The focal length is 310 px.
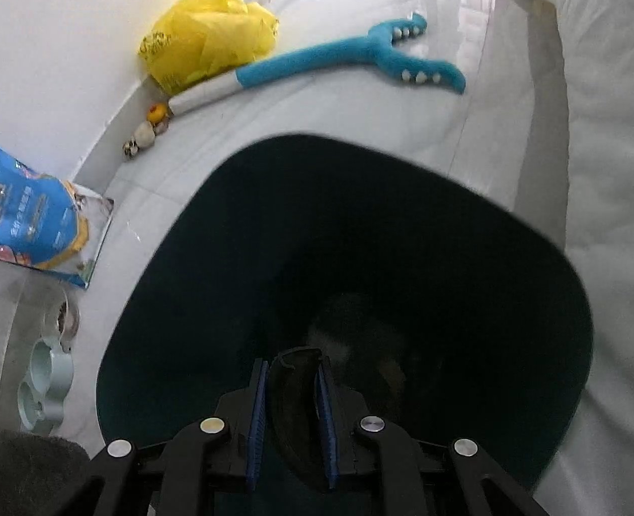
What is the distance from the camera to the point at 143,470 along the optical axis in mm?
54

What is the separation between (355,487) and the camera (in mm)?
61

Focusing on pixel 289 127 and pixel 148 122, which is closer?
pixel 289 127

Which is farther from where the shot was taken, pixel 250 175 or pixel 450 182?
pixel 250 175

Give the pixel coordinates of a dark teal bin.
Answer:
(519,308)

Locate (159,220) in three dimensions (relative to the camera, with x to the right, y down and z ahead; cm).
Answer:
(-29.7, -7.6, 53.1)

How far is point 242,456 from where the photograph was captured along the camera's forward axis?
6.4 centimetres

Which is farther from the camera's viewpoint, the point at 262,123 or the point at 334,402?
the point at 262,123

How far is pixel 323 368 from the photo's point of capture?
104 mm

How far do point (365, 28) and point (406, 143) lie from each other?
0.40m

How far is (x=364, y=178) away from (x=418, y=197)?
31mm

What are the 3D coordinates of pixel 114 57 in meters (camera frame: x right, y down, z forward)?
(-0.446, -0.482, 0.487)

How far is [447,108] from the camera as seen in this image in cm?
47.4

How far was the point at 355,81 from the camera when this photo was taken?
0.54 metres

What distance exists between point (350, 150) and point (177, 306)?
5.24 inches

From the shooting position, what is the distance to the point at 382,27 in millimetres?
534

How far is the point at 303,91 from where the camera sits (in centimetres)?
55.4

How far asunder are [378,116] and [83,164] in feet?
2.10
